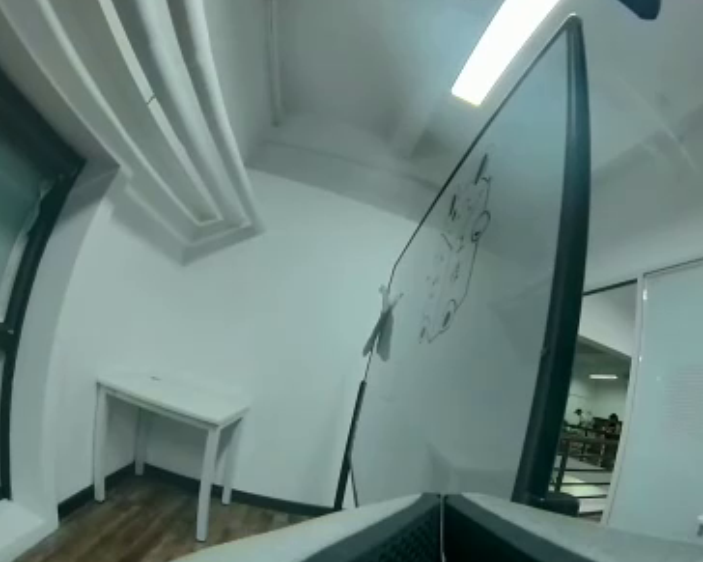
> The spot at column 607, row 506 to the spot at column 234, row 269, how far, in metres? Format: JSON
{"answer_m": 3.364}
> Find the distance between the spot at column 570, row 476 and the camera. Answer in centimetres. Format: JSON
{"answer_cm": 237.8}
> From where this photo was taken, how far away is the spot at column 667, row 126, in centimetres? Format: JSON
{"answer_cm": 136.1}
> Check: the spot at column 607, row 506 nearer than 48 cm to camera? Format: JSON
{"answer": false}
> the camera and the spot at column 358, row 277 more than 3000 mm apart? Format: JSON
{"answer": false}
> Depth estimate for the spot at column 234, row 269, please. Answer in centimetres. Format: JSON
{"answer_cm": 242.4}
